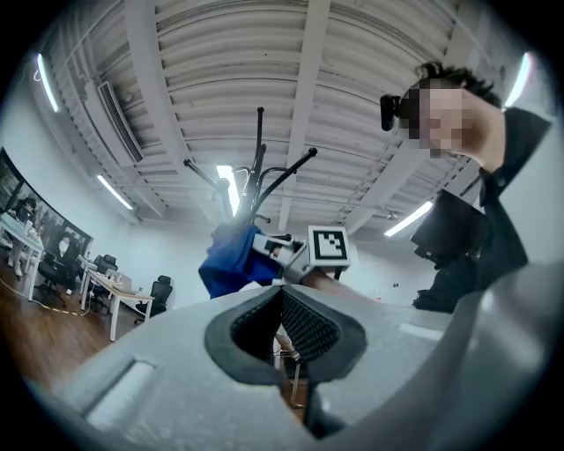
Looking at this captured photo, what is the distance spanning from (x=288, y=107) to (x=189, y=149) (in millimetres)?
1625

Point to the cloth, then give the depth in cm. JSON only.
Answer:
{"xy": [227, 262], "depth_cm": 19.8}

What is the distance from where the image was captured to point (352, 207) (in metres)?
2.744

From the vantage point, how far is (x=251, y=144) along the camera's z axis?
1.722 m

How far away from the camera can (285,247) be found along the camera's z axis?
0.220m

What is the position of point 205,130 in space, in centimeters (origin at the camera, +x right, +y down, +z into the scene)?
(-106.3, -127.4, 151.4)

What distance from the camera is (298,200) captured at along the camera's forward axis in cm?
266.9

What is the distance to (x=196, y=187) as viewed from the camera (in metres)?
2.169

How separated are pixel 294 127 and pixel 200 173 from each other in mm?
1343

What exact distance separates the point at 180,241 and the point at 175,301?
1.435 metres

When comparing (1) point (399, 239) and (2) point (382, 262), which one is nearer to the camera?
(2) point (382, 262)

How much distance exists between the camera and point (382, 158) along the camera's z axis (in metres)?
1.684

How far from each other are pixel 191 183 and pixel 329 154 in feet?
7.622

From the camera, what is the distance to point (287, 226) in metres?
3.270

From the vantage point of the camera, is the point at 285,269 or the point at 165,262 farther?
the point at 165,262

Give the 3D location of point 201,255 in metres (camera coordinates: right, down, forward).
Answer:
(-1.857, 0.813, 2.773)

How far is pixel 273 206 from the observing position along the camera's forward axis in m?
2.910

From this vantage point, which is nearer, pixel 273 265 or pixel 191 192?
pixel 273 265
